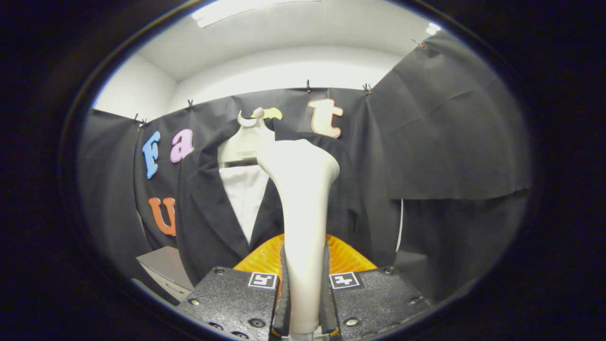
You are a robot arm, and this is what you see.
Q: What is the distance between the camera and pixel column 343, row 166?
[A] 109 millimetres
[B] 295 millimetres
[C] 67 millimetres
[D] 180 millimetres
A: B
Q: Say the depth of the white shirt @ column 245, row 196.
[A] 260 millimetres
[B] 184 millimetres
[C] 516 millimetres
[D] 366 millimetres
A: A
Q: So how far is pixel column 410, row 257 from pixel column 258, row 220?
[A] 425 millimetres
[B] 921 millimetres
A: B
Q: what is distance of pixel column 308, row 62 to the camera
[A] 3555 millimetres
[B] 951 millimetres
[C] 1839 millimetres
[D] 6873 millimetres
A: B
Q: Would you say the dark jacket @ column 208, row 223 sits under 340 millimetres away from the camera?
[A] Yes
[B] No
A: A
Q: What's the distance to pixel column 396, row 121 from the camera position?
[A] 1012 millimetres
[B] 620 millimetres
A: B
